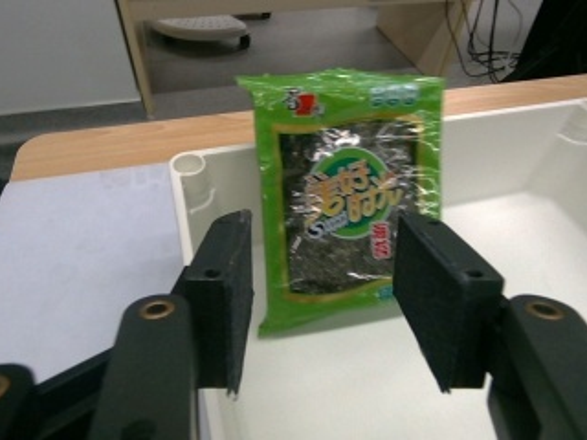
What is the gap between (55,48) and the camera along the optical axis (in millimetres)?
1131

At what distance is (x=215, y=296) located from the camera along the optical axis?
7.3 centimetres

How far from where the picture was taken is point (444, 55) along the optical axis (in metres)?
1.560

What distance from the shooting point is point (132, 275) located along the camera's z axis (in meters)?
0.254

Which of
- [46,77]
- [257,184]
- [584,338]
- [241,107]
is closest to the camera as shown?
[584,338]

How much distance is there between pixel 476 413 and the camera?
0.211 metres

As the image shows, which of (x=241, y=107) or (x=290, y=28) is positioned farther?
(x=290, y=28)

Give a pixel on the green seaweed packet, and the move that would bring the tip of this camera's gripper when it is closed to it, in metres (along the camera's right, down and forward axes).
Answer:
[347,193], offset (0.023, -0.022, 0.108)

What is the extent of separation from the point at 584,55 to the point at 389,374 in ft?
4.838

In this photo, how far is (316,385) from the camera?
21.4 centimetres

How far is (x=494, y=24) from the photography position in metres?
1.617

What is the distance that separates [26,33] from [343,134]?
125.2cm

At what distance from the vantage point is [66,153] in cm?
35.4

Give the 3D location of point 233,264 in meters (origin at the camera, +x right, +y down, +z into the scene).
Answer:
(-0.012, 0.009, 0.080)

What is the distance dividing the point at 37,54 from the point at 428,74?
4.669 feet

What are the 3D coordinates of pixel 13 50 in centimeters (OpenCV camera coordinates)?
(-79.4, -48.2, 109.9)

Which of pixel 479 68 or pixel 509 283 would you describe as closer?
pixel 509 283

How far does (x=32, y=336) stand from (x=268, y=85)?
0.194 m
